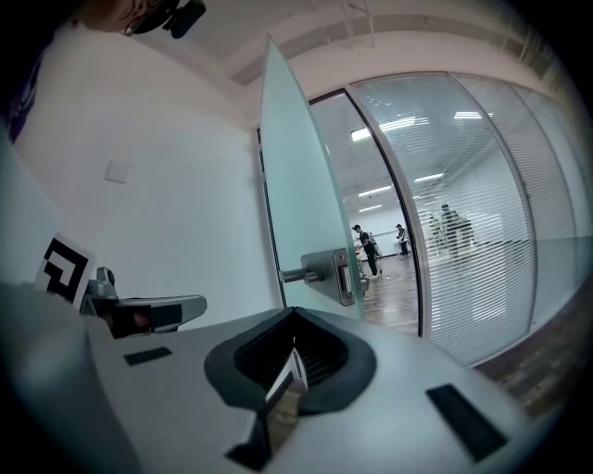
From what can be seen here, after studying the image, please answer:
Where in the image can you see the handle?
(324, 273)

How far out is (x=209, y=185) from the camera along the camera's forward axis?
0.69m

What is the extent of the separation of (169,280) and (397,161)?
131.5 centimetres

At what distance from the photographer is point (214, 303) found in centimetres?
58.8

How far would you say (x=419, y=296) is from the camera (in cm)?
61.6

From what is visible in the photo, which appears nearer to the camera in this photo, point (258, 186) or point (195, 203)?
point (195, 203)

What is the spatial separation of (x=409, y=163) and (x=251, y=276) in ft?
4.00

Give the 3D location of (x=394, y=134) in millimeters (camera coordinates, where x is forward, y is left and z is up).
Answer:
(683, -648, 695)

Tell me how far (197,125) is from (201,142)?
0.442 feet

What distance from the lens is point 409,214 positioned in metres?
0.65

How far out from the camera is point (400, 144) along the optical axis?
0.67 m

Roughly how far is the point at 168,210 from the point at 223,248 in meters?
0.34

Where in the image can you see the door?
[293,175]

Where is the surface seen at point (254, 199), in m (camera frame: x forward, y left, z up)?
(1.030, 0.323, 0.309)

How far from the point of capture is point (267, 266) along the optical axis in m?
1.00

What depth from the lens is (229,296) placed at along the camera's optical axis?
67.4 cm

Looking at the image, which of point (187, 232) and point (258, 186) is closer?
point (187, 232)

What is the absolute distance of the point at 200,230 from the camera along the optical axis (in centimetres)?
60.8

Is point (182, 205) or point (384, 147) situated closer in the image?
point (182, 205)
